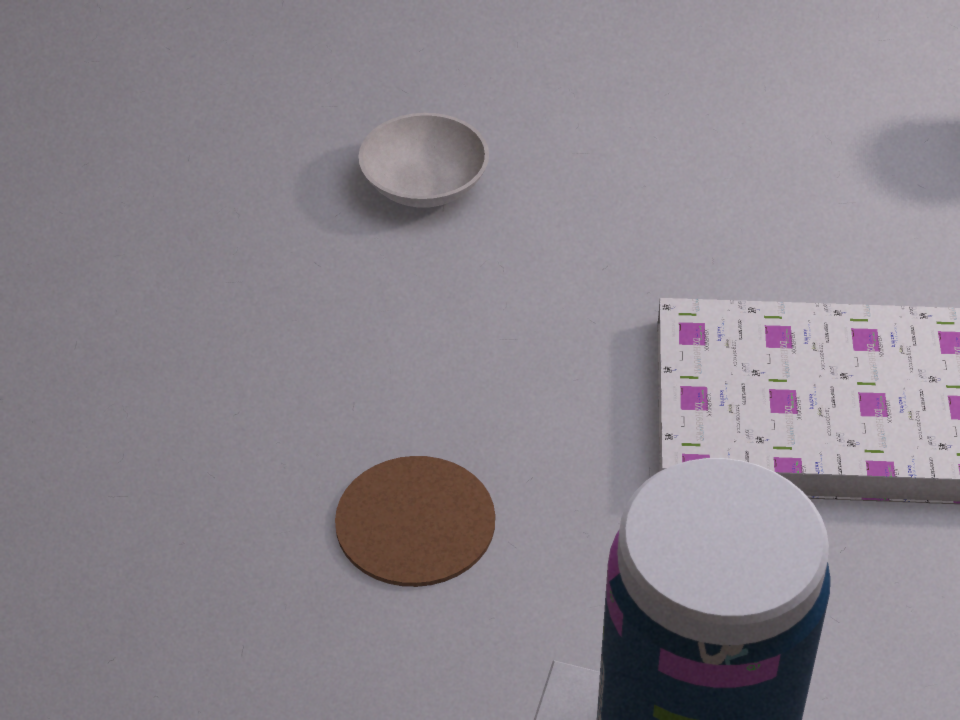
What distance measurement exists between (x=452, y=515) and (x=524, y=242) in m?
0.242

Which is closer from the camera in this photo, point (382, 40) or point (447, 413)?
point (447, 413)

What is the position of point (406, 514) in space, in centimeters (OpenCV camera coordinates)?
(-4.4, 9.2, 110.8)

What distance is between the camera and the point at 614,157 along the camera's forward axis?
1.329 meters

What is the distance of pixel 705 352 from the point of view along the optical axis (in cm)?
116.8

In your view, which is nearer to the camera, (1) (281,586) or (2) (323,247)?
(1) (281,586)

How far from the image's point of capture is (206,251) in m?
1.267

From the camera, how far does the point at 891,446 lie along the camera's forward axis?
1.115 metres

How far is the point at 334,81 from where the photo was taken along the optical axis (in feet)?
4.559

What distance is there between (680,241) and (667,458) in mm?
214

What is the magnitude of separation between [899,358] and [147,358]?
1.563ft

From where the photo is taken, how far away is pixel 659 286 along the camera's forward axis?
4.072 ft

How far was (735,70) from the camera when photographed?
1.395 meters

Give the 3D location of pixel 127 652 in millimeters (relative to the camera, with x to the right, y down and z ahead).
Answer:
(-198, 164, 1048)

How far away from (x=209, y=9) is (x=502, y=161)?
0.289 metres

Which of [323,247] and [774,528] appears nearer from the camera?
[774,528]

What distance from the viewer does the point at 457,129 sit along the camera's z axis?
4.321ft

